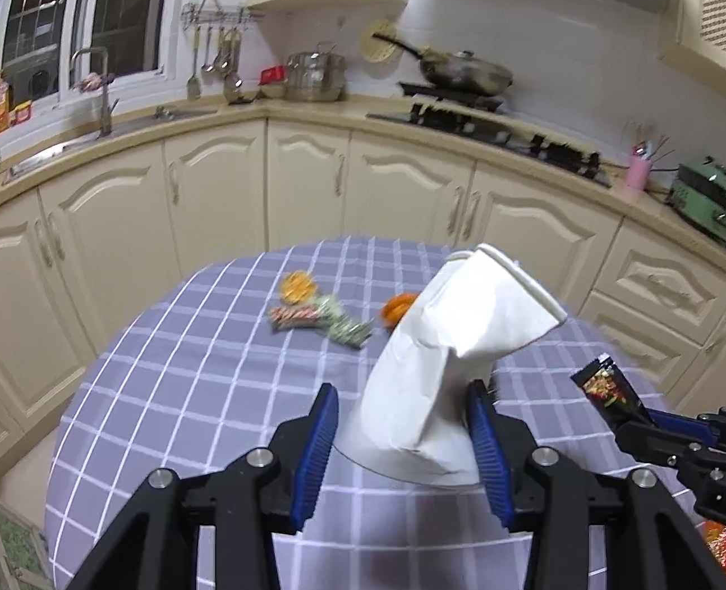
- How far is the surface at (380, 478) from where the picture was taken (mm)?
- Its depth is about 201 millimetres.
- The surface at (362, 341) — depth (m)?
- 0.305 metres from the camera.
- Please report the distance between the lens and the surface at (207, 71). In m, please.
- Roughly 1.307 metres from the viewpoint.
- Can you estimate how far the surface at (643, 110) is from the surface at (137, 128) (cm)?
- I get 176.7 centimetres.
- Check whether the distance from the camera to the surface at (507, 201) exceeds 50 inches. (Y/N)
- N
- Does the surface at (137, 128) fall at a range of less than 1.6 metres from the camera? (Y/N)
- Y
